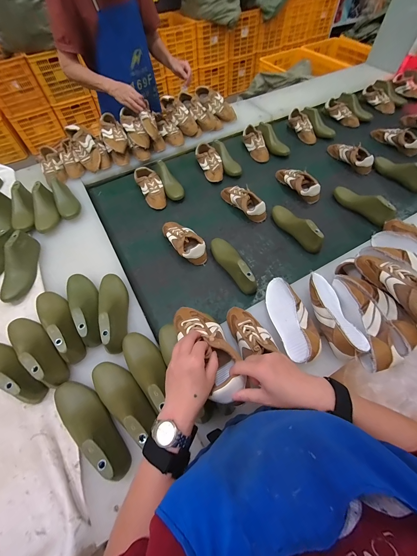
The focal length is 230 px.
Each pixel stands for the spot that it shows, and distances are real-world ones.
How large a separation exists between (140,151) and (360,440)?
1178mm

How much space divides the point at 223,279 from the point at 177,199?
390 mm

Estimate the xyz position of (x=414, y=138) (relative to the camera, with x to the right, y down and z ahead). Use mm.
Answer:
(945, -639, 1067)

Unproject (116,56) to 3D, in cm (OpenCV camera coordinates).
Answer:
(-40.7, -97.8, 102.8)

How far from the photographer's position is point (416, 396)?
75.4 cm

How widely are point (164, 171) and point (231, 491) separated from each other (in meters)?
1.018

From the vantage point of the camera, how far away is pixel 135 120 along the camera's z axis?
102.6cm

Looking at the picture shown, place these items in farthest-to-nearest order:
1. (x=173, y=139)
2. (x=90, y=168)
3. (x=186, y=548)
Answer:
1. (x=173, y=139)
2. (x=90, y=168)
3. (x=186, y=548)

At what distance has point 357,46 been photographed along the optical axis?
1.931 m

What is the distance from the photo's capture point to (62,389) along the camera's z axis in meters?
0.536

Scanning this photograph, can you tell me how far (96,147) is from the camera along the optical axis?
3.314ft

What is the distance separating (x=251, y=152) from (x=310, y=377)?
3.515 feet

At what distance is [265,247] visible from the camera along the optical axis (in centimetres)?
83.3

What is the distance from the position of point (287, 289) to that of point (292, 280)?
0.494ft

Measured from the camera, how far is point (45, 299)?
657 mm

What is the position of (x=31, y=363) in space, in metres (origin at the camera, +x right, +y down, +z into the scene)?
(-0.386, 0.186, 0.507)

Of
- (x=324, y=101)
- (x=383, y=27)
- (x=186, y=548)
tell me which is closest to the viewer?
(x=186, y=548)

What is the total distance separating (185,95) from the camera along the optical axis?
1.136m

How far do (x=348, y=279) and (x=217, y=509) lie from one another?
574mm

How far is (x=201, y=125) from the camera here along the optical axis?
111.7cm

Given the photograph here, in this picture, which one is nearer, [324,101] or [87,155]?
[87,155]

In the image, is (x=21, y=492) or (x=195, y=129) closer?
(x=21, y=492)

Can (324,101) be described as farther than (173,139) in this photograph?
Yes
